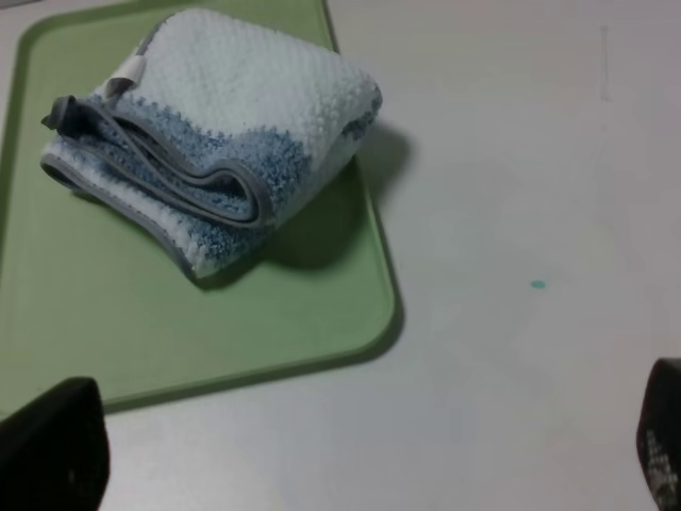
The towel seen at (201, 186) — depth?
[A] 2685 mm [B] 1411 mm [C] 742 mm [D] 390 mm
[D]

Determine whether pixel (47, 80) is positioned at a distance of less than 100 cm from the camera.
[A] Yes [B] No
[A]

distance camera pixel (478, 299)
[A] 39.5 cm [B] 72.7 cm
[A]

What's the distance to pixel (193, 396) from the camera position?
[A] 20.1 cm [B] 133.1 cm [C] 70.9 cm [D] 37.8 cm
[D]

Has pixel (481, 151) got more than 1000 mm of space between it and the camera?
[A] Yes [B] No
[B]

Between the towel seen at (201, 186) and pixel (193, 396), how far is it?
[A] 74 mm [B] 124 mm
[B]

